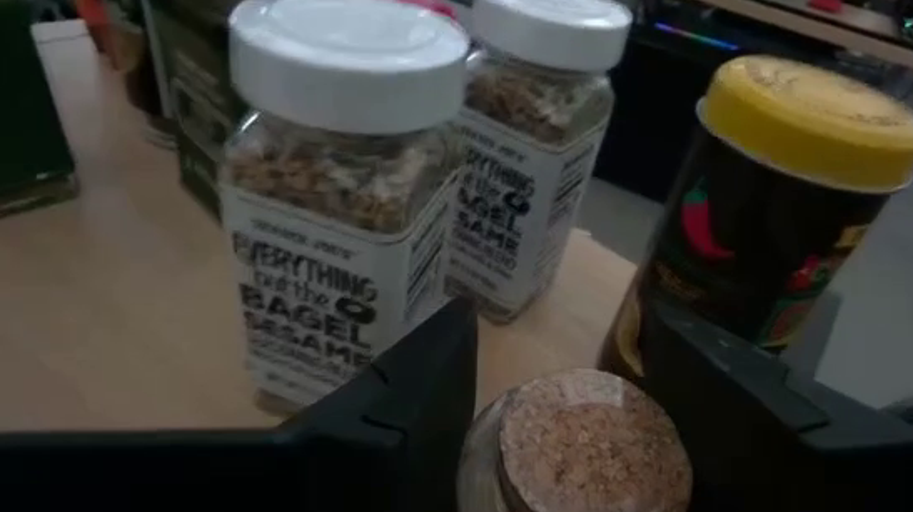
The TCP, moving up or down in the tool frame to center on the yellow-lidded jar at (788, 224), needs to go 11mm up.
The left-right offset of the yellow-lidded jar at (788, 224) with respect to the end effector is 56mm to the right.
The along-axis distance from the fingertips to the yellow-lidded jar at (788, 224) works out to 24mm.
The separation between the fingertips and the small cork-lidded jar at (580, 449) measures 36mm.
